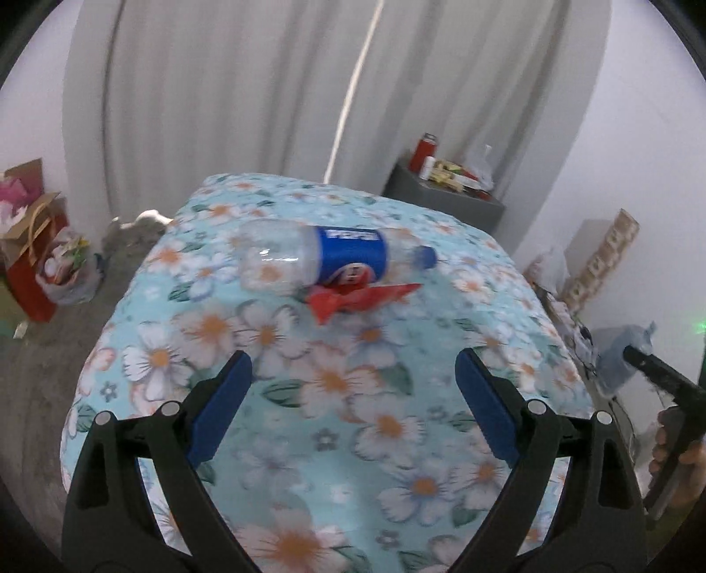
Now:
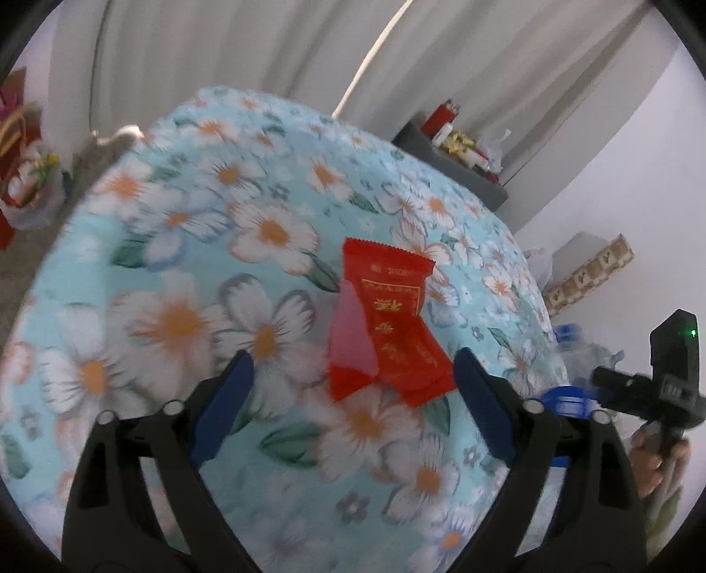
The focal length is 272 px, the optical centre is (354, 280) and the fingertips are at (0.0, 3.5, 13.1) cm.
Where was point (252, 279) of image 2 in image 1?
[257, 301]
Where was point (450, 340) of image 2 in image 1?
[411, 329]
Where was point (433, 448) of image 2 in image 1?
[393, 402]
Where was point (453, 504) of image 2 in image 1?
[422, 454]
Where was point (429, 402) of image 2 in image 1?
[389, 369]
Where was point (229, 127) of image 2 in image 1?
[233, 207]
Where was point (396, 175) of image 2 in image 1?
[366, 217]
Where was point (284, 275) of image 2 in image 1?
[277, 297]
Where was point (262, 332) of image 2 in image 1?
[264, 330]
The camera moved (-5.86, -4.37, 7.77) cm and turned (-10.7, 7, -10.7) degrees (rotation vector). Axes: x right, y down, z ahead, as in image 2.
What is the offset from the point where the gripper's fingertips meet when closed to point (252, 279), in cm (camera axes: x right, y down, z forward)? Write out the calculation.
In image 1: (257, 301)
Lens distortion: small
Corrected for the turn = (257, 301) rotated by (10.7, -7, 10.7) degrees = (219, 227)
Parallax in y = 227 − 279 = -52 px
Pixels from centre = 227 − 280 = -53 px
Depth = (focal length × move down − pixels from centre × move ahead) / parallax = (272 × (-4.37) − (-53) × 7.77) / (-52) = (-1188.64 − (-411.81)) / (-52) = -776.83 / (-52) = 14.9 cm
Right of the camera ≈ -5.9 cm
Down from the camera ≈ -0.1 cm
Offset = (right, down, depth) − fingertips = (-5.9, -0.1, 14.9) − (0.0, 3.5, 13.1) = (-5.9, -3.6, 1.8) cm
Would the fingertips close on that exact spot? no
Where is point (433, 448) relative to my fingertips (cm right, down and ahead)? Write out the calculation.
In image 1: (393, 402)
Lens distortion: too large to triangulate
Depth ≈ 14.4 cm
Right of the camera ≈ 5.0 cm
Down from the camera ≈ 10.7 cm
Offset = (right, down, depth) − fingertips = (5.0, 10.7, 14.4) − (0.0, 3.5, 13.1) = (5.0, 7.2, 1.3) cm
Would the fingertips close on that exact spot? no
